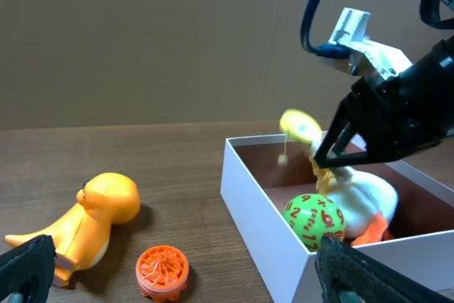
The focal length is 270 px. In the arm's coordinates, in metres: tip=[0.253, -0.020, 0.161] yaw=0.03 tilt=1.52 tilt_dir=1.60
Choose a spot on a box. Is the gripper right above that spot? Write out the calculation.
Box: pixel (424, 222)
Spot straight below the gripper: below the image
Error right in the image ≈ 0.262 m
Error up in the image ≈ 0.156 m
Image right, in the arm's axes = (cos(yaw), sin(yaw)) = (cos(0.03), sin(0.03)) = (1.000, 0.030)
Image up, in the arm's axes = (-sin(yaw), cos(yaw)) = (-0.030, 1.000)
Move = error right · image right + error up · image up = 0.262 · (1.000, 0.030) + 0.156 · (-0.030, 1.000) = (0.257, 0.164) m
New position = tip + move = (0.253, -0.020) + (0.257, 0.164) = (0.510, 0.144) m
Distance to move = √(0.257² + 0.164²) = 0.305 m
Lined up (within 0.02 m)? 0.305 ≥ 0.02, so no
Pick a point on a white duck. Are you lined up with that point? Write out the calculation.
White duck: pixel (363, 194)
Spot straight below the gripper: below the image
Error right in the image ≈ 0.199 m
Error up in the image ≈ 0.177 m
Image right, in the arm's axes = (cos(yaw), sin(yaw)) = (cos(0.03), sin(0.03)) = (1.000, 0.030)
Image up, in the arm's axes = (-sin(yaw), cos(yaw)) = (-0.030, 1.000)
Move = error right · image right + error up · image up = 0.199 · (1.000, 0.030) + 0.177 · (-0.030, 1.000) = (0.194, 0.183) m
New position = tip + move = (0.253, -0.020) + (0.194, 0.183) = (0.447, 0.163) m
Distance to move = √(0.194² + 0.183²) = 0.267 m
Lined up (within 0.02 m)? 0.267 ≥ 0.02, so no
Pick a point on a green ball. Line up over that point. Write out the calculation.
Green ball: pixel (313, 214)
Spot straight below the gripper: below the image
Error right in the image ≈ 0.132 m
Error up in the image ≈ 0.148 m
Image right, in the arm's axes = (cos(yaw), sin(yaw)) = (cos(0.03), sin(0.03)) = (1.000, 0.030)
Image up, in the arm's axes = (-sin(yaw), cos(yaw)) = (-0.030, 1.000)
Move = error right · image right + error up · image up = 0.132 · (1.000, 0.030) + 0.148 · (-0.030, 1.000) = (0.128, 0.152) m
New position = tip + move = (0.253, -0.020) + (0.128, 0.152) = (0.381, 0.132) m
Distance to move = √(0.128² + 0.152²) = 0.199 m
Lined up to begin with (within 0.02 m)? 0.199 ≥ 0.02, so no
